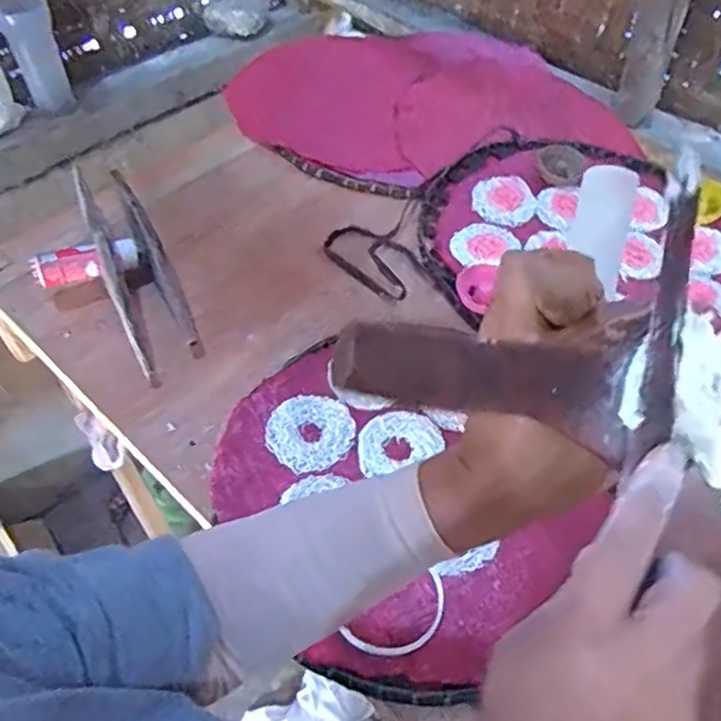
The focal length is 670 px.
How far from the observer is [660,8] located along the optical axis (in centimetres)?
85.9

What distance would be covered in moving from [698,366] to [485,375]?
3.43 inches

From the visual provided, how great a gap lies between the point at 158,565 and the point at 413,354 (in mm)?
222

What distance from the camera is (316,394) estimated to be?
639 mm

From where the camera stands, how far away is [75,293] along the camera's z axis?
27.55 inches

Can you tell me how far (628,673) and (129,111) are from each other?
109.6 centimetres

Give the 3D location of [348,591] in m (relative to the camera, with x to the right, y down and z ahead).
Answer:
(-0.007, 0.123, 0.356)

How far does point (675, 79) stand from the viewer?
38.34 inches

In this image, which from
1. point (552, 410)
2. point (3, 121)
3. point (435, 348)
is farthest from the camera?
point (3, 121)

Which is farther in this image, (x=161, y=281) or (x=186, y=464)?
(x=161, y=281)

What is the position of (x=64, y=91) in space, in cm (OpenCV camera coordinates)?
(-47.4, -43.0, 106.9)

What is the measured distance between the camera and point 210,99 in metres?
1.16

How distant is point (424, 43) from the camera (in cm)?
103.7

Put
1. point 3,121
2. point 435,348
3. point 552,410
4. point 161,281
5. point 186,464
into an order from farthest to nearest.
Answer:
point 3,121
point 161,281
point 186,464
point 552,410
point 435,348

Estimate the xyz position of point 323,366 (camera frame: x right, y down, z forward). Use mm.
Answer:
(-36, 5, 647)

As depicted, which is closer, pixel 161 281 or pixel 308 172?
pixel 161 281

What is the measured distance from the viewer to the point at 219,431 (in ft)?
2.00

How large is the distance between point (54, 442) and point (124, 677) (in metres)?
1.05

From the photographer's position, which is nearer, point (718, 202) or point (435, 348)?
point (435, 348)

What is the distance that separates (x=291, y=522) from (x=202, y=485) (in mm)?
244

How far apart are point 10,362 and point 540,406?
1095 mm

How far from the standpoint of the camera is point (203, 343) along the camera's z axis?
67.3cm

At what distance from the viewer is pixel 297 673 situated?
1.26 m
